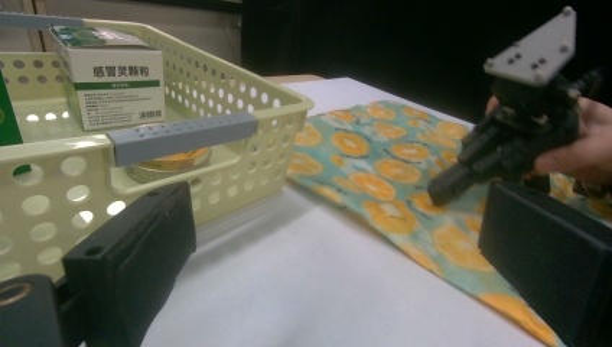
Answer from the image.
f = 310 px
From the viewpoint of this photo, the cloth @ <376, 145> is 38.9 centimeters away.
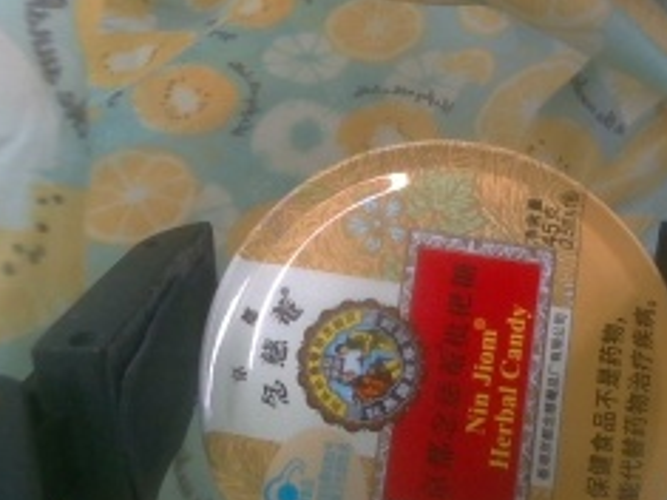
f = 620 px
From the viewpoint of this photo, the round herbal candy tin @ <435, 359> is 7.4 centimeters away.
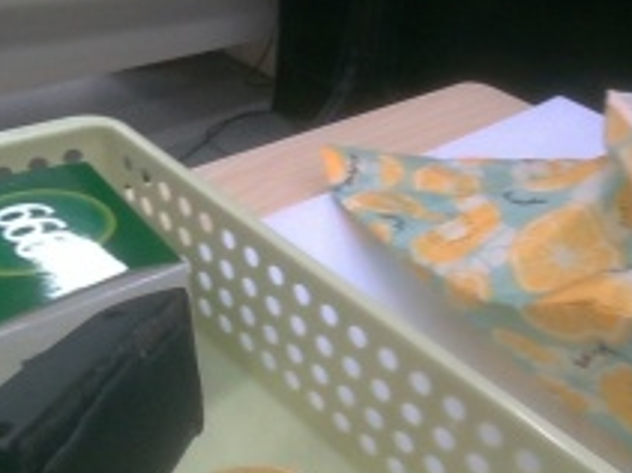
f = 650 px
From the viewpoint of this photo, the fabric bag @ <630, 285> is 22.0 centimeters away.
